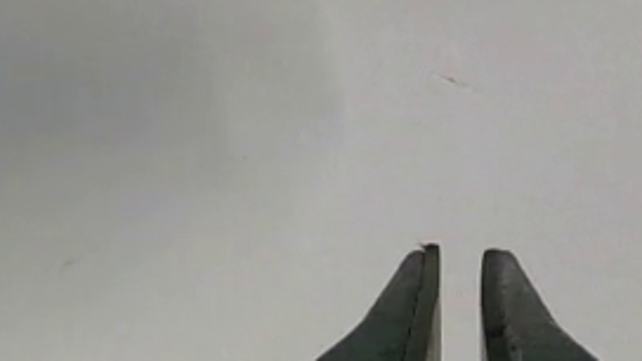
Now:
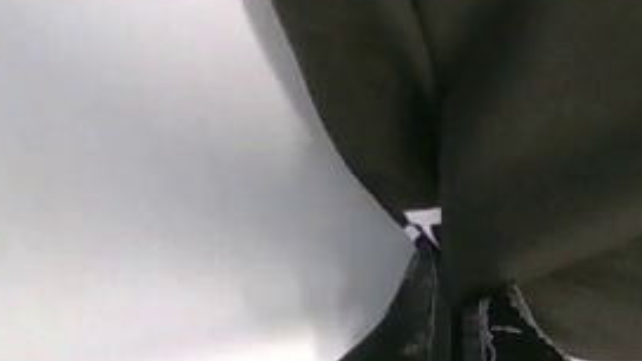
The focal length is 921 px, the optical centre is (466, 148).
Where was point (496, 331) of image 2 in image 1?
on the gripper
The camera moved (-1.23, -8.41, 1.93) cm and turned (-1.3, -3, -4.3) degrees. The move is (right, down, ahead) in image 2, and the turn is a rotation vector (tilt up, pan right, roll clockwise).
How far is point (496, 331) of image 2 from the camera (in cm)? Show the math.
Same point in image 1: it moves with the camera, so can't triangulate
Depth: about 10.8 cm
